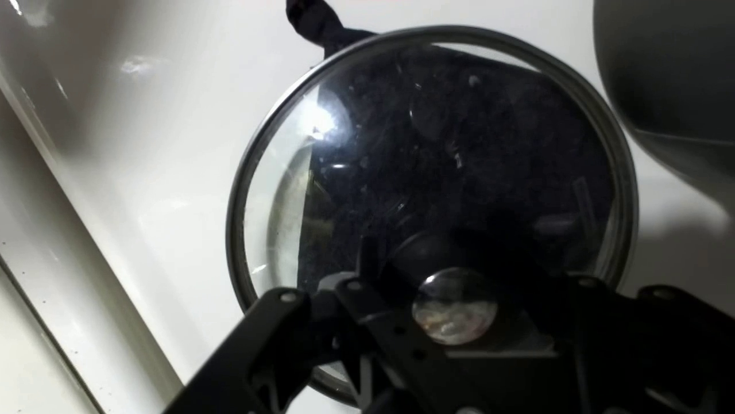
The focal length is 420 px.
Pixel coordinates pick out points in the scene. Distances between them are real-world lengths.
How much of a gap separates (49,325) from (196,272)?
78mm

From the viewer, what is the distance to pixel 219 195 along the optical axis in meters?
0.207

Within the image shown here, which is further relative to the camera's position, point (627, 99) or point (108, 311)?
point (108, 311)

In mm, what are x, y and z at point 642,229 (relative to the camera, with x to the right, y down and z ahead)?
(152, 11, 235)

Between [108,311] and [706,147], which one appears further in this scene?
[108,311]

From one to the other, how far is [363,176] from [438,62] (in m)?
0.059

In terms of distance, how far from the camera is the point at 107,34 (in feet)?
0.609

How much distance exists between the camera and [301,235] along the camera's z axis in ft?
0.684

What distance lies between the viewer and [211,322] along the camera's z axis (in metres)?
0.225

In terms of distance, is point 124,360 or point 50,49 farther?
point 124,360

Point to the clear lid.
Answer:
(434, 167)

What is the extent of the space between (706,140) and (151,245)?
0.249 metres

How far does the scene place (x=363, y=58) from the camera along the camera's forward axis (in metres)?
0.181

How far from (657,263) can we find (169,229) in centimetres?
26.6

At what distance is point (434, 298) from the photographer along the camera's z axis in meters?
0.132

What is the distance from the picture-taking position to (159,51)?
0.189 metres

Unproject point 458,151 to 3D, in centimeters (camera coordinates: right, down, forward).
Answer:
(4.0, -2.6, 19.0)

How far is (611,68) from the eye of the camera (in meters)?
0.197
